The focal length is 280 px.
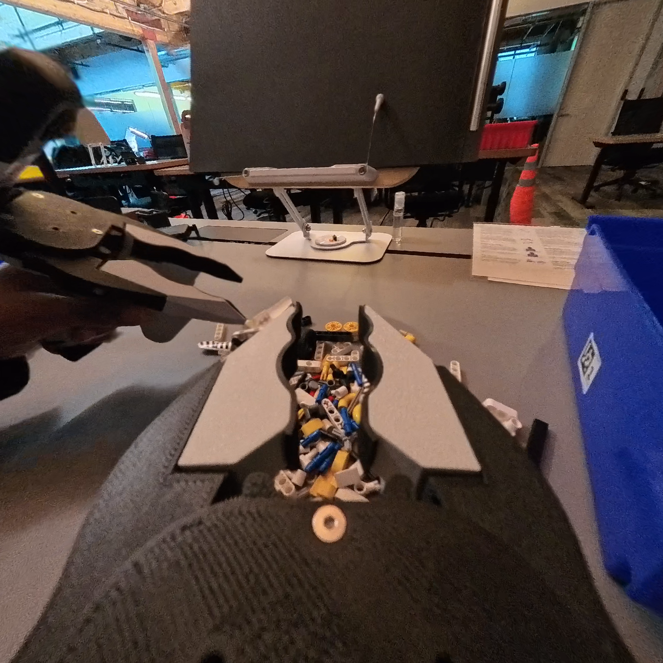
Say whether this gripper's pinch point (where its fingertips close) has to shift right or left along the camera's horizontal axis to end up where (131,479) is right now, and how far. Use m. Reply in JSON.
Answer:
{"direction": "left", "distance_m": 0.043}

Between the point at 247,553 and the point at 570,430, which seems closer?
the point at 247,553

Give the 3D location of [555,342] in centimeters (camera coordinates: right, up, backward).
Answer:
(22.4, -1.1, -27.8)

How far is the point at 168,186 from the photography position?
2.555 metres

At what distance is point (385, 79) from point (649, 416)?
434 mm

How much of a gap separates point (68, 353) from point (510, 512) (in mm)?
307

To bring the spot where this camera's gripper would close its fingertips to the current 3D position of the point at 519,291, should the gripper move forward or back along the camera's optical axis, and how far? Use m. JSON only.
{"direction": "forward", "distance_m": 0.210}

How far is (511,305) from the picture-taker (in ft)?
1.103

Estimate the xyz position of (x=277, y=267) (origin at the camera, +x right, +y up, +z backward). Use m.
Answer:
(-0.094, 0.112, -0.486)

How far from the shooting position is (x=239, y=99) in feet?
1.434

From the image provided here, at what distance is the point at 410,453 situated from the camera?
0.066m

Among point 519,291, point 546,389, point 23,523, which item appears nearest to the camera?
point 23,523

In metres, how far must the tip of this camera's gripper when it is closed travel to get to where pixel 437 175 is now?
1.950

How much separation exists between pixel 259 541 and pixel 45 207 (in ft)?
0.835

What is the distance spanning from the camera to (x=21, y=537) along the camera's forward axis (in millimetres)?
163

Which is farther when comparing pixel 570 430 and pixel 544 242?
pixel 544 242

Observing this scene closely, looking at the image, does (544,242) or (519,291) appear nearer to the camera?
(519,291)

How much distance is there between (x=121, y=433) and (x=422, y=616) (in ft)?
0.839

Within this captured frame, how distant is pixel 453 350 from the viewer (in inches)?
10.91

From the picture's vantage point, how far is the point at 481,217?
122.65 inches

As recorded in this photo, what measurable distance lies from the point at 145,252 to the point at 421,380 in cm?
24.2

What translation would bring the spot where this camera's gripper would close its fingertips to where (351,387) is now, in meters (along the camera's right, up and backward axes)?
(0.017, -0.061, -0.081)

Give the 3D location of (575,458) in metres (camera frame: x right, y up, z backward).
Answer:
(0.160, -0.083, -0.182)

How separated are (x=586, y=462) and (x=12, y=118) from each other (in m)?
0.373

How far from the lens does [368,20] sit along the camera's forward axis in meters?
0.351

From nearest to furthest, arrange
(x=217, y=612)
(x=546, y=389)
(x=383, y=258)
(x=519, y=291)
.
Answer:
1. (x=217, y=612)
2. (x=546, y=389)
3. (x=519, y=291)
4. (x=383, y=258)

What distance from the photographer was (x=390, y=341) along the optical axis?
0.104m
